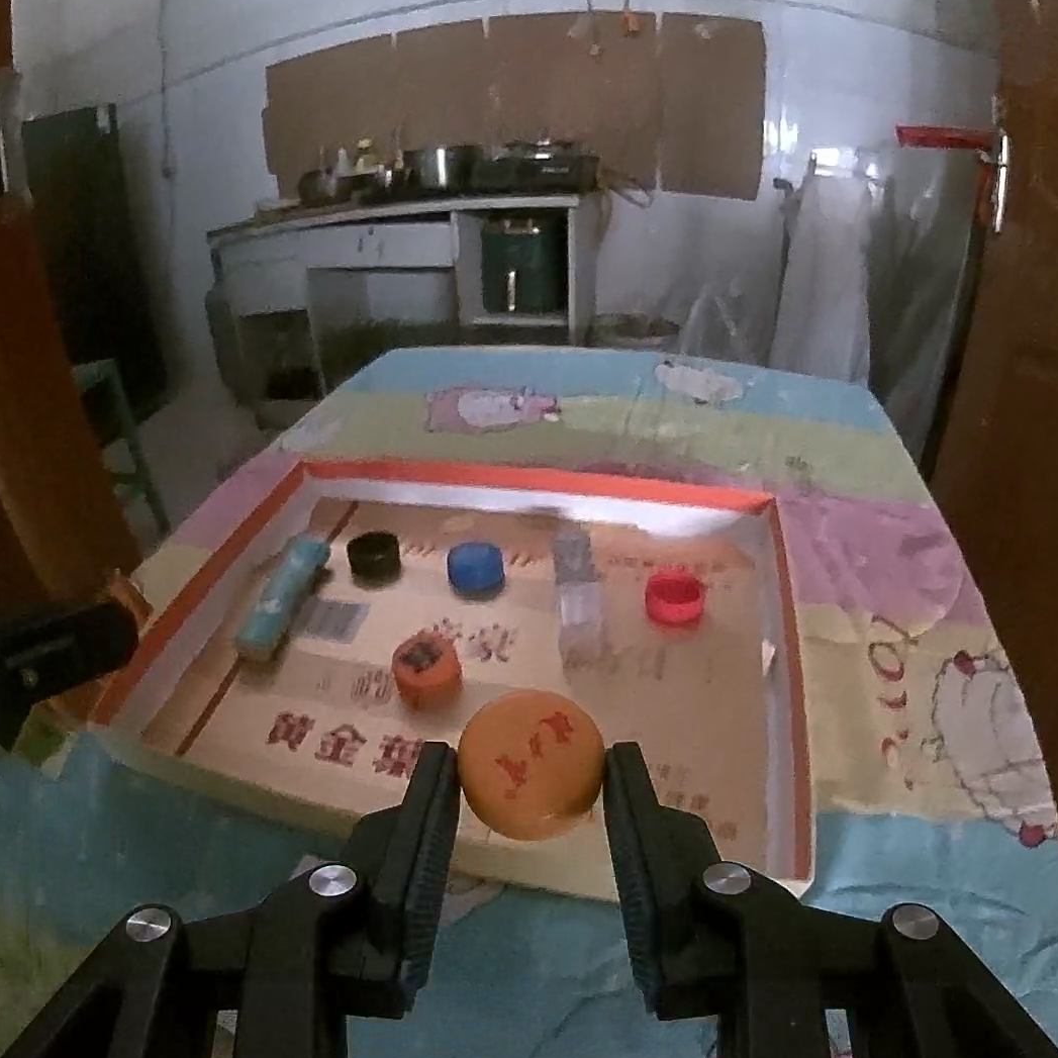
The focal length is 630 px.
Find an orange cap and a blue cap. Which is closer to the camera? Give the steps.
Orange cap: at (533, 753), depth: about 11.9 cm
Blue cap: at (476, 561), depth: about 32.4 cm
Comparison: 11.9 < 32.4
Closer: orange cap
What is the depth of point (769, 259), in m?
1.717
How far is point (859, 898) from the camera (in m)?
0.190
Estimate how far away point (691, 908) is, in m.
0.073
